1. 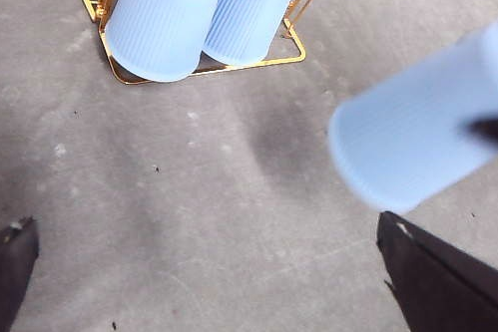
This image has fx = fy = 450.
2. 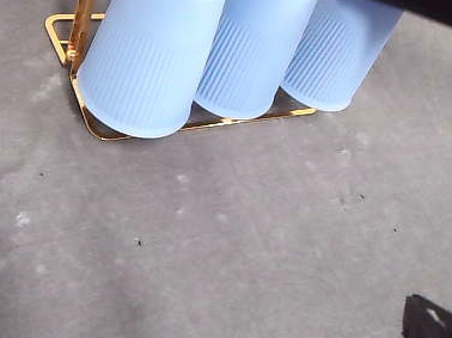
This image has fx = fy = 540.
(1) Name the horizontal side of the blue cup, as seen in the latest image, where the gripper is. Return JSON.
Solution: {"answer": "left"}
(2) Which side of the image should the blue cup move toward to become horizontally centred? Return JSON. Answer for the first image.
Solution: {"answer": "right"}
